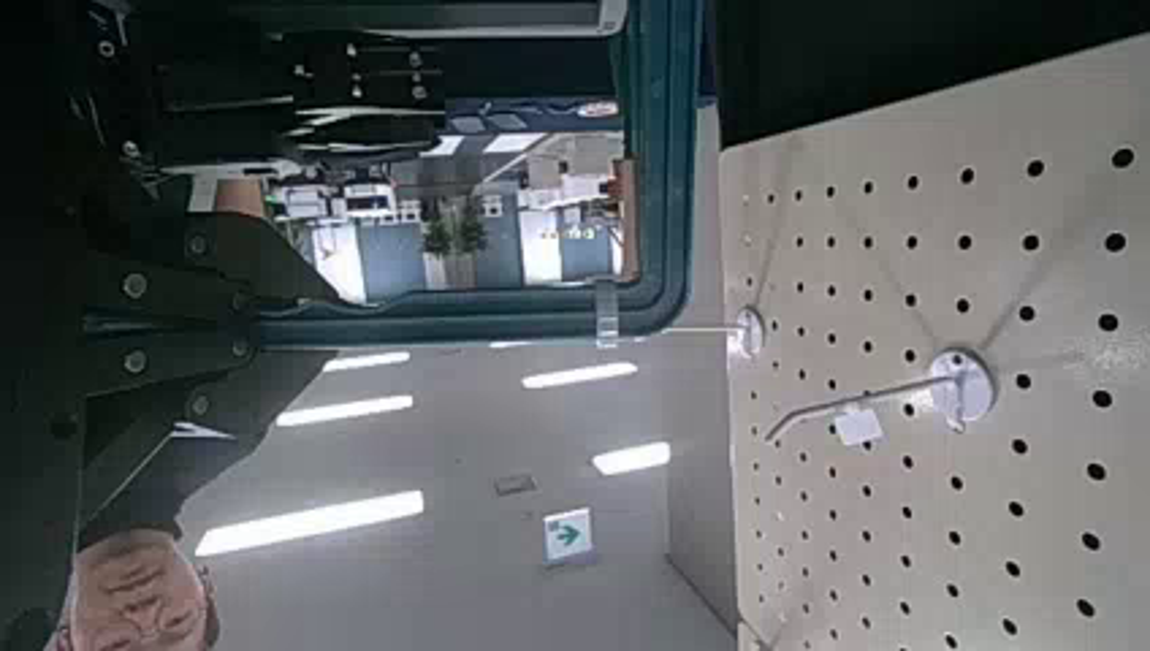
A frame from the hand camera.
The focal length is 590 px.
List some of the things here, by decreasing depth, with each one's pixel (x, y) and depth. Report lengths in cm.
1. green plant: [473, 237], 566.3 cm
2. green plant: [438, 240], 557.4 cm
3. ceiling light: [603, 370], 438.3 cm
4. ceiling light: [307, 416], 394.4 cm
5. ceiling light: [649, 457], 367.0 cm
6. ceiling light: [221, 541], 316.6 cm
7. green exit sign: [568, 535], 307.8 cm
8. white pegboard hook: [747, 332], 43.4 cm
9. white pegboard hook: [961, 386], 26.8 cm
10. white pegboard: [1007, 215], 24.1 cm

